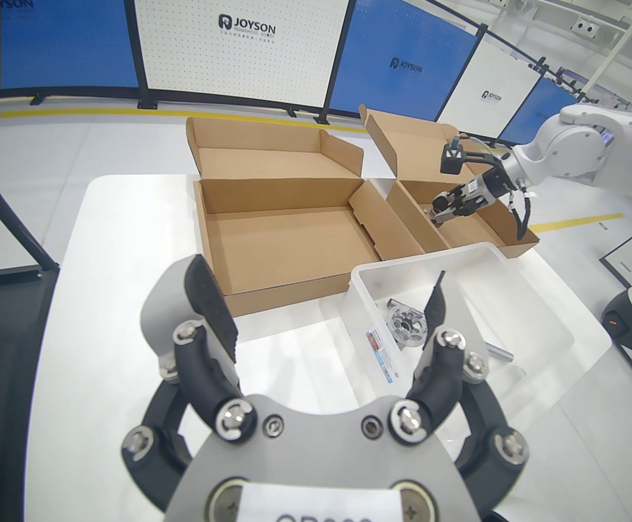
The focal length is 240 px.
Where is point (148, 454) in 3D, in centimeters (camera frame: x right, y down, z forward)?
(-4.6, 5.5, 6.2)

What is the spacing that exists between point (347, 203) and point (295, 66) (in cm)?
186.7

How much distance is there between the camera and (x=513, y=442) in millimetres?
62

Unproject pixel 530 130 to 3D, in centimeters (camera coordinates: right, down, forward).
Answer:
(290.7, -173.0, 287.5)

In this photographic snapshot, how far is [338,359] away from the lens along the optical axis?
1.053ft

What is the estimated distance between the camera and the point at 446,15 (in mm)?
1731

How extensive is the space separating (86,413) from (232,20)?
2.188 meters

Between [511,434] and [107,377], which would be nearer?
[511,434]

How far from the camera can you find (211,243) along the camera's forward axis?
39.1cm

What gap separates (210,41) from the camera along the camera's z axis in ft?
5.025

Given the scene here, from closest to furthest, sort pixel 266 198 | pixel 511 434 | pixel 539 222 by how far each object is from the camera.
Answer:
1. pixel 511 434
2. pixel 266 198
3. pixel 539 222

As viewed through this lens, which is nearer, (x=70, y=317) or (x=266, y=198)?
(x=70, y=317)

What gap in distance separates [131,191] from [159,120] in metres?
1.705

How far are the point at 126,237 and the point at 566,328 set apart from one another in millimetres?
682

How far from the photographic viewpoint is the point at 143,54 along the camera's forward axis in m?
1.485

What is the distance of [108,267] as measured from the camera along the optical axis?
1.086 feet

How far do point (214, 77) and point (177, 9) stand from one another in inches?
17.16

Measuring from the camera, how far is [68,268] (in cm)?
31.5

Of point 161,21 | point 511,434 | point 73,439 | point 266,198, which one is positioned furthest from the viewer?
point 161,21

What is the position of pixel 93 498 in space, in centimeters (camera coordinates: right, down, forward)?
(-20.3, 22.1, 19.1)

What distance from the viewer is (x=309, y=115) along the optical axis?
6.970 feet

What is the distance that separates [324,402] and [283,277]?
0.188 meters

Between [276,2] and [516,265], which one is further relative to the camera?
[276,2]
